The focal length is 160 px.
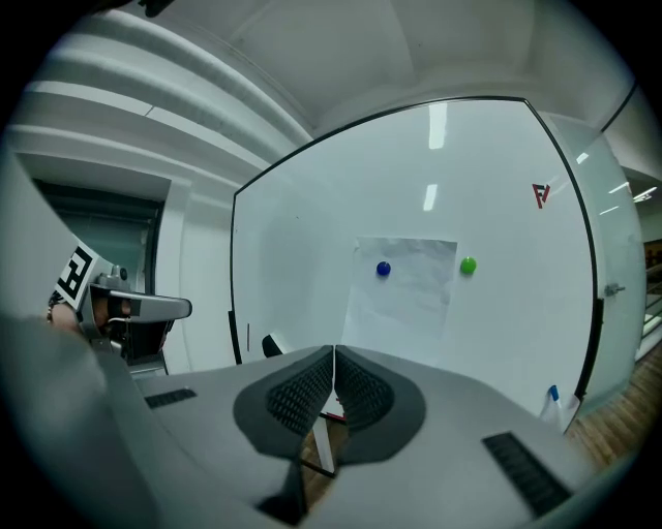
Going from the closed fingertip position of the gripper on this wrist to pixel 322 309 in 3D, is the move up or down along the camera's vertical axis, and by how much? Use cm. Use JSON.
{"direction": "down", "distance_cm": 5.8}

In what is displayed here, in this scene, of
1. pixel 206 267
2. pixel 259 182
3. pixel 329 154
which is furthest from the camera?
pixel 206 267

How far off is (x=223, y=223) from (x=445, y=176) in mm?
1017

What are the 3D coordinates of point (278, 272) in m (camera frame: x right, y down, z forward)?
(-0.171, 0.018, 0.479)

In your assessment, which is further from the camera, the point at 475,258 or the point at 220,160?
the point at 220,160

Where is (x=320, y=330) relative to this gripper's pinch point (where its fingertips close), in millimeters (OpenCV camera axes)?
(-27, 116, 291)

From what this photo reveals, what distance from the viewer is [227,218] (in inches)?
31.59

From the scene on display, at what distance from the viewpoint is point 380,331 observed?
0.324 meters

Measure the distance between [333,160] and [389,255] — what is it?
0.319m

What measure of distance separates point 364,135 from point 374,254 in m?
0.343

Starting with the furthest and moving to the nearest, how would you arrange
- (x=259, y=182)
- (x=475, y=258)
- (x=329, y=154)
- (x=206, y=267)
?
(x=206, y=267) > (x=259, y=182) > (x=329, y=154) > (x=475, y=258)

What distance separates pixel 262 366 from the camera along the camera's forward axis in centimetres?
6.7

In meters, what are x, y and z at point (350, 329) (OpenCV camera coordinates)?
(0.041, 0.149, 0.358)

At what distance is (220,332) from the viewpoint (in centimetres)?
68.5

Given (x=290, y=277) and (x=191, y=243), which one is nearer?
(x=290, y=277)

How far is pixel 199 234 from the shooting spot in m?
0.658

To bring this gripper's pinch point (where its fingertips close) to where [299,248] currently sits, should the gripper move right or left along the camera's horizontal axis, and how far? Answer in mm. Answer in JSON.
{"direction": "left", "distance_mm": 90}

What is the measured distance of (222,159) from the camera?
28.17 inches

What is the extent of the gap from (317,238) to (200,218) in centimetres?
72.9

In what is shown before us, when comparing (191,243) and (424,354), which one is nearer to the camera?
(424,354)

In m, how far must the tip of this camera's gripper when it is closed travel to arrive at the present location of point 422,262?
0.270

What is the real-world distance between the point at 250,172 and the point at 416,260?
1125mm

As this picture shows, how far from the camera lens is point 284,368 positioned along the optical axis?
0.069 m

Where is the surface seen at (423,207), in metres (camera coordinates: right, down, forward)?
(0.191, -0.126, 0.292)

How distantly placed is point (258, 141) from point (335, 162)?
23.69 inches

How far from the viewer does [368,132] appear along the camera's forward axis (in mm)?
355

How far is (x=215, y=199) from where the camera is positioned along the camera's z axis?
741 millimetres
